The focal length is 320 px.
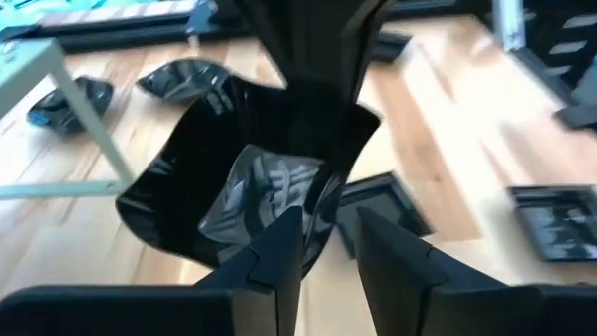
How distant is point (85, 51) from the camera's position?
0.492 m

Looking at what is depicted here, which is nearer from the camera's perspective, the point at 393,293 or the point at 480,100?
the point at 393,293

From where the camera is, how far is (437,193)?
0.262 metres

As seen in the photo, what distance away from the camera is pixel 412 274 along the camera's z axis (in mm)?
64

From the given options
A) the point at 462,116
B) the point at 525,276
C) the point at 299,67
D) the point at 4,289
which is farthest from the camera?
the point at 462,116

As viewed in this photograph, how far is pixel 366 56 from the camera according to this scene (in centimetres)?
13.1

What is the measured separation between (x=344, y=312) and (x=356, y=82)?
0.480 feet

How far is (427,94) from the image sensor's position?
354 millimetres

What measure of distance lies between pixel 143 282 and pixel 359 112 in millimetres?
196

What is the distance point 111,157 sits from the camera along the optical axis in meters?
0.262

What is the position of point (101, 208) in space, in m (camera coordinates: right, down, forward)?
(-0.171, 0.035, 0.279)

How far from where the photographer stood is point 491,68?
0.380 metres

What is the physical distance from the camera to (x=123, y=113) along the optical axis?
0.375 meters

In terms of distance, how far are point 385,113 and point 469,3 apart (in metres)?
0.280

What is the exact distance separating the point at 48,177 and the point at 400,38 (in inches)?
16.93

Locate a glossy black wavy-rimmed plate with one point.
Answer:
[248, 173]

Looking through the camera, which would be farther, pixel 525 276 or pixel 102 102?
pixel 102 102

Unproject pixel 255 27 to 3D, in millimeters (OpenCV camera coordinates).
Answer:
(-16, -53, 121)
